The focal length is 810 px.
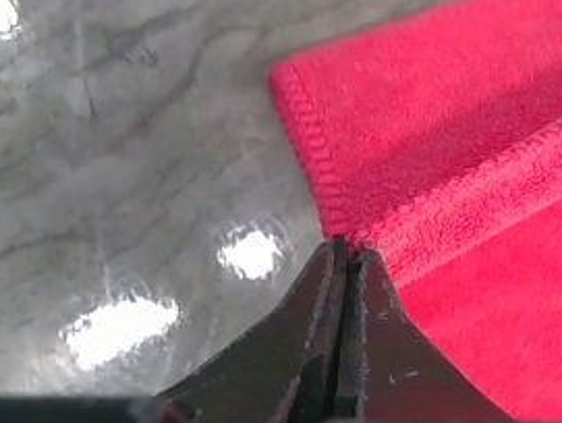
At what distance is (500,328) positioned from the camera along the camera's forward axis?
25.4cm

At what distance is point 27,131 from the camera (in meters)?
0.220

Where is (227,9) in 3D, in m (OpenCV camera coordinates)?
(-0.014, -0.056, 0.224)

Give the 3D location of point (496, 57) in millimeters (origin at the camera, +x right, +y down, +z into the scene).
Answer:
(64, -46, 234)

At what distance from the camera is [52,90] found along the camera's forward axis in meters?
0.219

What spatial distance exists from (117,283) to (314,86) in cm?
7.8

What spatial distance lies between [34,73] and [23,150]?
20 mm

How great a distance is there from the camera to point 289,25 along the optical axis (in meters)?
0.229

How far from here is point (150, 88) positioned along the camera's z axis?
0.736ft

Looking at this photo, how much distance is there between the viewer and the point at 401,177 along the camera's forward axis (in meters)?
0.223

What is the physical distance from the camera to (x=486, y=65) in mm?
233

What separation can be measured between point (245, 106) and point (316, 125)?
0.069 ft

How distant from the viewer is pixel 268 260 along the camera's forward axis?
0.244m

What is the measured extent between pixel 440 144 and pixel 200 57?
2.81 inches

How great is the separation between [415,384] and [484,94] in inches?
6.40

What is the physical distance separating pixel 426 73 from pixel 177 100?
0.071m

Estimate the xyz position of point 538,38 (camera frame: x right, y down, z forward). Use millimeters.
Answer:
(78, -52, 236)

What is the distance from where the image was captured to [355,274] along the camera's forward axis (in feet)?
0.424
